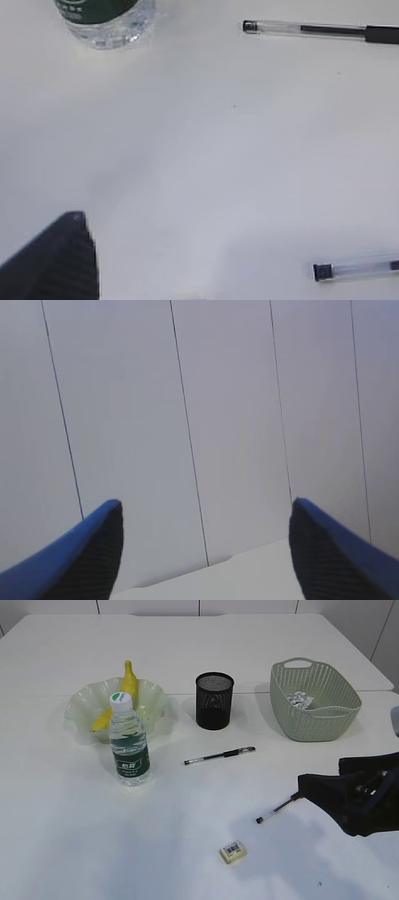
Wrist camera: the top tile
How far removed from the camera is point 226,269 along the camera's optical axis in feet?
1.052

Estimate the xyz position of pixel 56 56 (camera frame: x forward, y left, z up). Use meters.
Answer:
(0.443, 0.099, 0.066)

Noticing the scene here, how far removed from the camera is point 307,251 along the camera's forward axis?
31.5cm

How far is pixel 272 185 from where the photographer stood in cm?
34.1

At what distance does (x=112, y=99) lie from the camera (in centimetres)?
40.8

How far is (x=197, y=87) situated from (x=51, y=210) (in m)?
0.114

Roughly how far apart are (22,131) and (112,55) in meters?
0.078

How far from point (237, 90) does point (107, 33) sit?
3.97 inches

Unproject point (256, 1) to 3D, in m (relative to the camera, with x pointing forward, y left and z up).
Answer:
(0.430, -0.040, 0.105)

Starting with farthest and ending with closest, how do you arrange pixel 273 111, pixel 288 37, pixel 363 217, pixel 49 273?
1. pixel 288 37
2. pixel 273 111
3. pixel 363 217
4. pixel 49 273

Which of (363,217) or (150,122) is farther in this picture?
(150,122)

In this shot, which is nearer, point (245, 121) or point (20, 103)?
point (245, 121)

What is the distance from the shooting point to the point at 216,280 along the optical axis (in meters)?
0.318

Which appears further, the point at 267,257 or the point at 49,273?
the point at 267,257

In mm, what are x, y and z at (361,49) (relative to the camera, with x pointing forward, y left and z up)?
(382, -103, 63)

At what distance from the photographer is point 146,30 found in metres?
0.437

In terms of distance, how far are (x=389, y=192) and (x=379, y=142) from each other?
33 mm

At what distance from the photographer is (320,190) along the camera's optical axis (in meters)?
0.333

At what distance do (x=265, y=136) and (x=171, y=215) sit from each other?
70 mm

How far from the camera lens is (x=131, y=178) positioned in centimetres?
36.7

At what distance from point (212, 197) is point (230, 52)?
110 millimetres

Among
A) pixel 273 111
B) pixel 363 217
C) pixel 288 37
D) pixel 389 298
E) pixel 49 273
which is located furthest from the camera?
pixel 288 37

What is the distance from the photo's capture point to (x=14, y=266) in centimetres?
9.9
